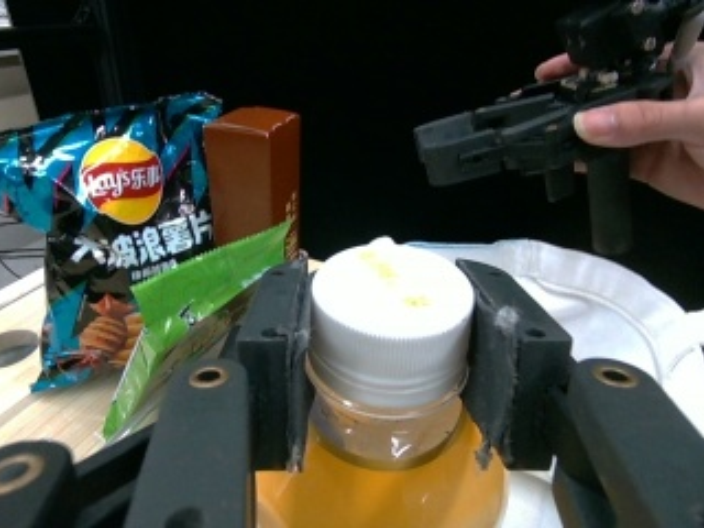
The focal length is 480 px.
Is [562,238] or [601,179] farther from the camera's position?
[562,238]

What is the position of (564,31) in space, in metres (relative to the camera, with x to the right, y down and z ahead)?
(0.119, -0.131, 0.270)

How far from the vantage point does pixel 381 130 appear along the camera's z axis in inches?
42.77

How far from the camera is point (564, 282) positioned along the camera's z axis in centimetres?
30.4

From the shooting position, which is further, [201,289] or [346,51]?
[346,51]

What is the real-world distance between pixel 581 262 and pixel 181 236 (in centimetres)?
26.6

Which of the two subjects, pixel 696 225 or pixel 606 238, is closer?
pixel 606 238

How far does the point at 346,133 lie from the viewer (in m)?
1.12

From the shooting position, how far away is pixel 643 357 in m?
0.27

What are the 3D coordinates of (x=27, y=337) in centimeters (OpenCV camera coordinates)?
(-28.5, 6.5, 41.2)

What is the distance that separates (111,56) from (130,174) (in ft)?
3.53

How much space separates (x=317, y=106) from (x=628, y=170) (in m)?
0.92

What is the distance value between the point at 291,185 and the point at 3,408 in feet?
0.88

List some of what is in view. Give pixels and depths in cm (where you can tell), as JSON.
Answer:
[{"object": "bottle", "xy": [394, 463], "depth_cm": 7.8}, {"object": "white ribbed cap", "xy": [390, 320]}]

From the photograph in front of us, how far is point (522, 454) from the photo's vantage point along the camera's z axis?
2.91 inches

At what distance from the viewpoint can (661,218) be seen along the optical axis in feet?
3.00

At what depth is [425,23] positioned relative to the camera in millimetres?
946

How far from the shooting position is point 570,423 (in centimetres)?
6.5
